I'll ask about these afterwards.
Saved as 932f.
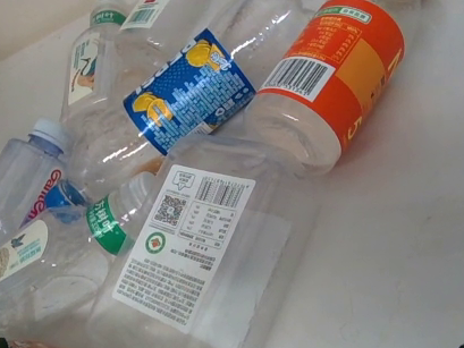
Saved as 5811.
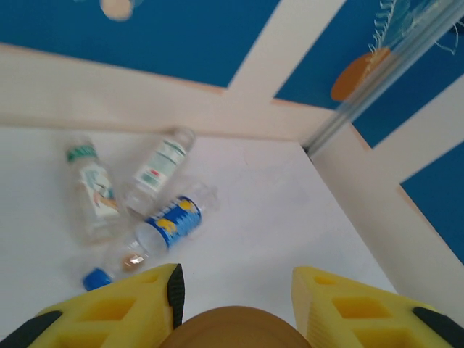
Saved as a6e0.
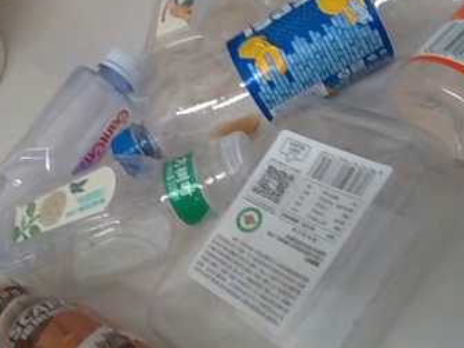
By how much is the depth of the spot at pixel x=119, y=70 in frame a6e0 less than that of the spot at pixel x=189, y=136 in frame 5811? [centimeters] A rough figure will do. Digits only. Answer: 14
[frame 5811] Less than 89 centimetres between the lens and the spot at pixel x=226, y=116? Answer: yes
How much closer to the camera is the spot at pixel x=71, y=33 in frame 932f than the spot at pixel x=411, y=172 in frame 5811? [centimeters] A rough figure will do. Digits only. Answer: 13
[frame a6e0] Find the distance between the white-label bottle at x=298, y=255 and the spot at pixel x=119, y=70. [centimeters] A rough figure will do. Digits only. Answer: 23
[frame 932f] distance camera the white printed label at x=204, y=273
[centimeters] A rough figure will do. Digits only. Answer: 22
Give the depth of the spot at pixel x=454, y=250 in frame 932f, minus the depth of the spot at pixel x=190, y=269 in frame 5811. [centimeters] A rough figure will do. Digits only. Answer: -21
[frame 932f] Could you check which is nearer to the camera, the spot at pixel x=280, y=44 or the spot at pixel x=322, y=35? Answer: spot at pixel x=322, y=35
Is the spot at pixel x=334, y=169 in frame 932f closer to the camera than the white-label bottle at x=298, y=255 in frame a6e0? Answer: no
